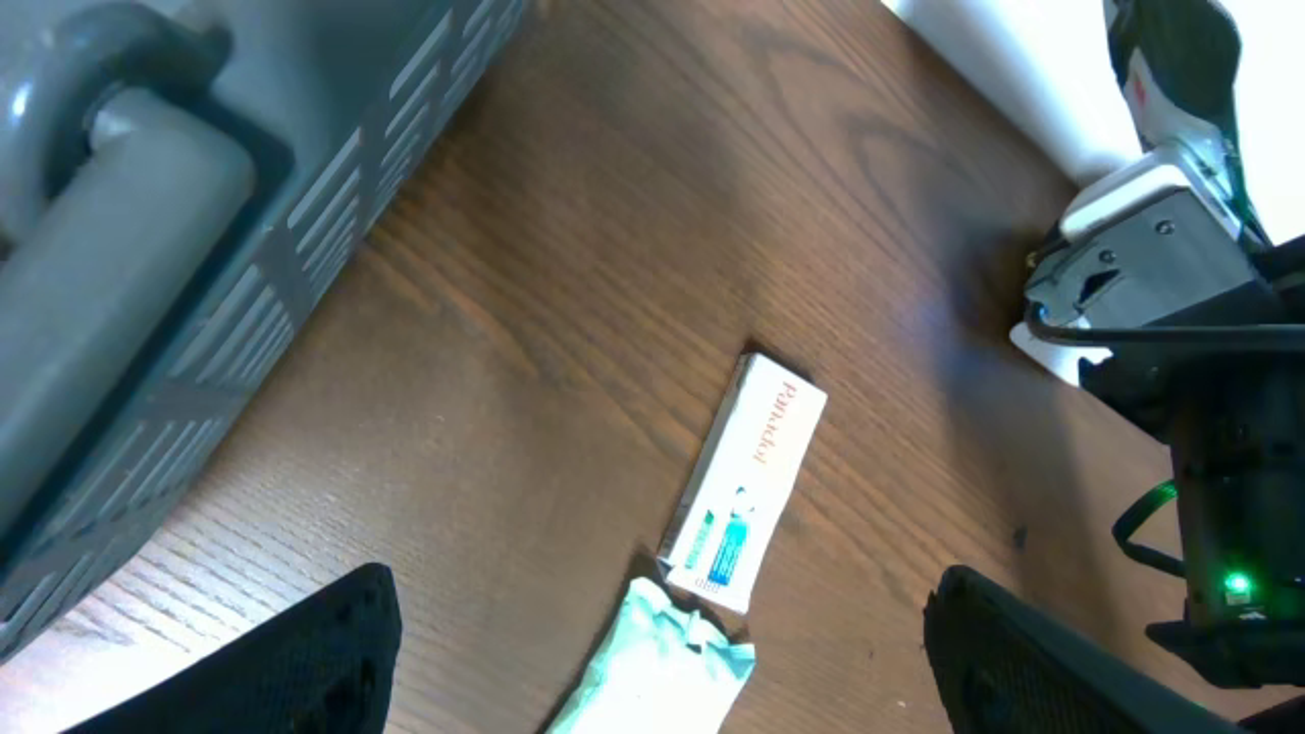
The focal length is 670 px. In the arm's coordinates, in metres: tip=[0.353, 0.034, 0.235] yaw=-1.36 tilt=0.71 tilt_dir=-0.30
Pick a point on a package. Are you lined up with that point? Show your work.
Package: pixel (767, 416)
Going straight down, the gripper lands at: (457, 505)
Offset right in the picture ~ 0.156 m
Offset up in the picture ~ 0.047 m
Picture right, in the arm's axes = (cos(yaw), sin(yaw)) = (cos(-1.36), sin(-1.36)) = (0.209, -0.978)
Picture up, in the arm's axes = (-sin(yaw), cos(yaw)) = (0.978, 0.209)
Move = offset right * picture right + offset up * picture up = 0.156 * (0.209, -0.978) + 0.047 * (0.978, 0.209) = (0.079, -0.143) m
New position = tip + move = (0.353, 0.034) + (0.079, -0.143) = (0.432, -0.109) m
Distance to move = sqrt(0.079**2 + (-0.143)**2) = 0.163 m
Lined up (within 0.02 m)? 0.163 >= 0.02, so no
